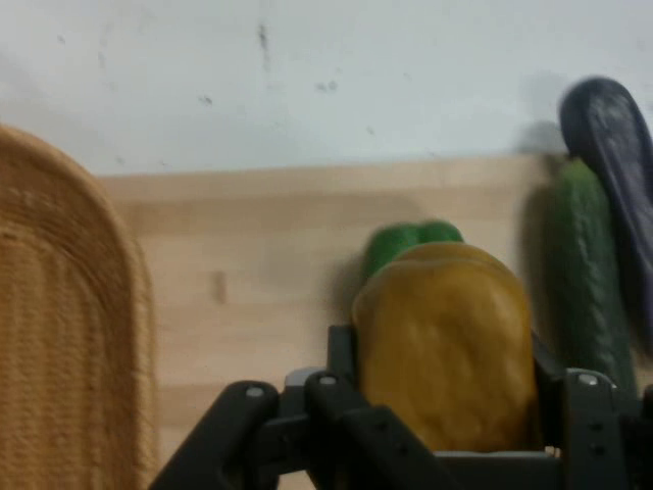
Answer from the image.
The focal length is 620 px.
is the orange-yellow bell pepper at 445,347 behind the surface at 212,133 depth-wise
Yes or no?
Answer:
No.
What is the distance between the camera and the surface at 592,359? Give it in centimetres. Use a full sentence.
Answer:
From where the picture was taken, the surface at 592,359 is about 33.7 centimetres away.
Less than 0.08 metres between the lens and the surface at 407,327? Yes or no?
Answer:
No.
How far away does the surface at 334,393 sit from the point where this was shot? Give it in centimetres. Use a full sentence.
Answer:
The surface at 334,393 has a depth from the camera of 12.8 centimetres.
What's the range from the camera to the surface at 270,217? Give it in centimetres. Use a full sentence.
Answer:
The depth of the surface at 270,217 is 39.4 centimetres.
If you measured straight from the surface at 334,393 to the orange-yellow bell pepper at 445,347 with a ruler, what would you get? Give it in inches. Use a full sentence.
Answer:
In the real scene, the surface at 334,393 and the orange-yellow bell pepper at 445,347 are separated by 1.4 inches, point to point.
